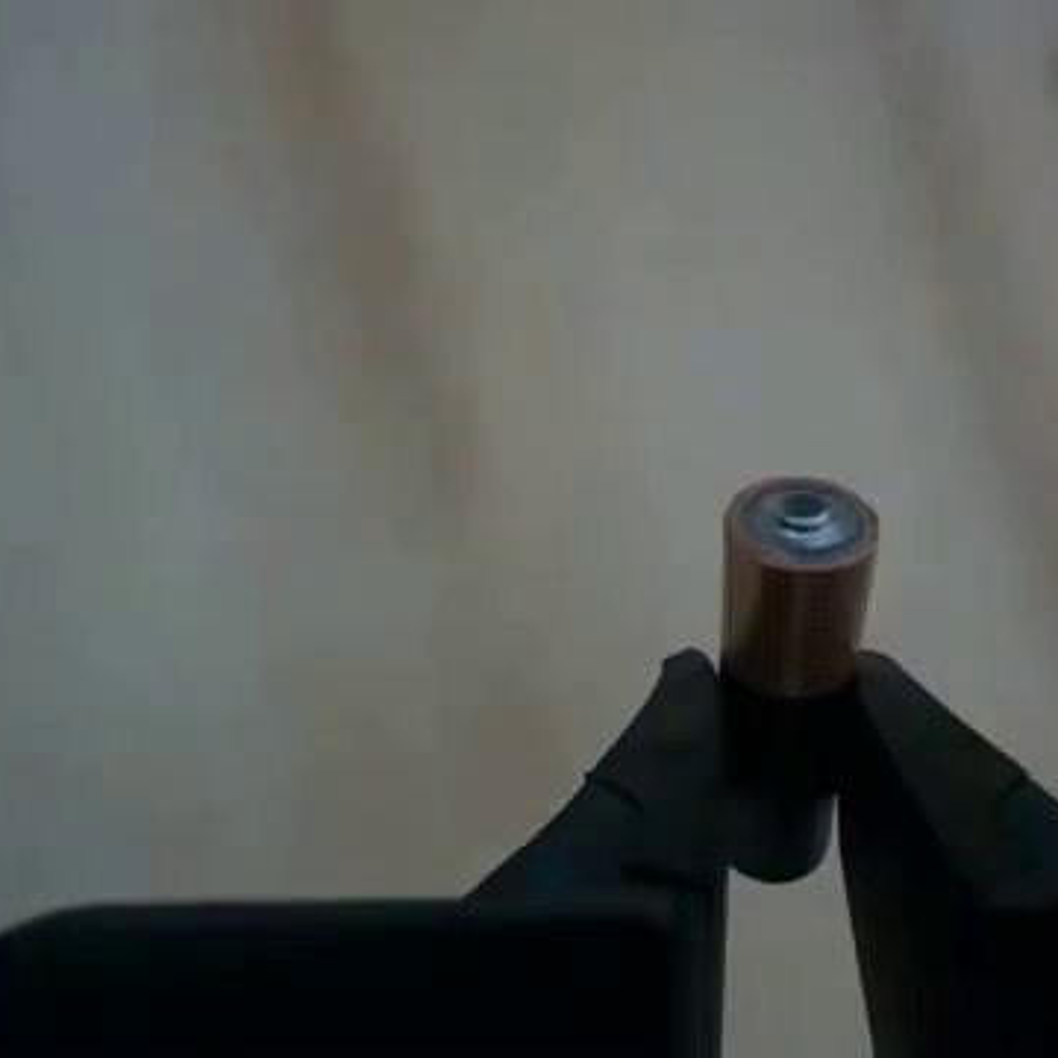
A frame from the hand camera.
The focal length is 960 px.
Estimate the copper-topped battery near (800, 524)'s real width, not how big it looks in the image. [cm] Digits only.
1.3
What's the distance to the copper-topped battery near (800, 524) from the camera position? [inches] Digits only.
3.5
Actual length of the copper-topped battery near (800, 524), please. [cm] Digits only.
2.1
